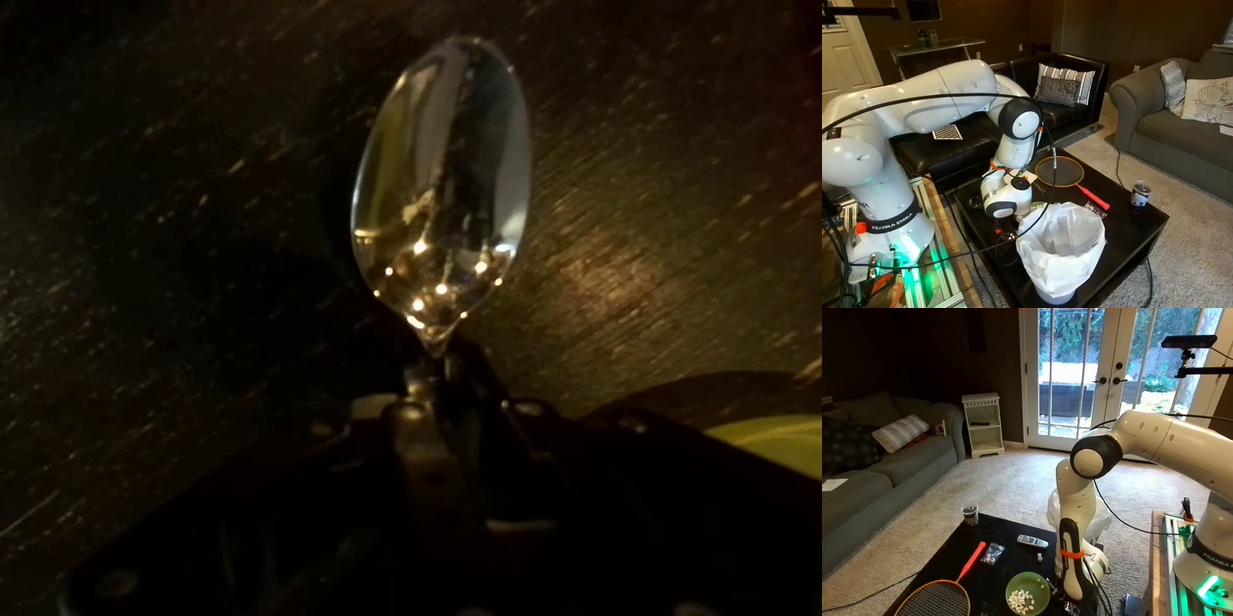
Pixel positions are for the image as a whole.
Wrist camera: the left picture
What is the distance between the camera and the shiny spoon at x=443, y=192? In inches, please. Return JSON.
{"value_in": 5.9}
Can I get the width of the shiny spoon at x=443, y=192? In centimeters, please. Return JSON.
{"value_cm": 4.2}
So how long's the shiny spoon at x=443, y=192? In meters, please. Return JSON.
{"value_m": 0.069}
